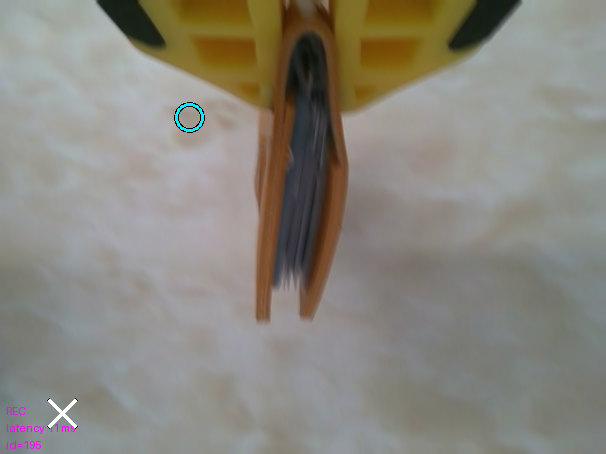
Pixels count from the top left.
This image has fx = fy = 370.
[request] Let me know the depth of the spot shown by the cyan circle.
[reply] Depth: 22.8 cm.
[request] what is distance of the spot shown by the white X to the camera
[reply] Maybe 24.9 cm.
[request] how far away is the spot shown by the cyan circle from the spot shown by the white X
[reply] They're about 21.6 cm apart.
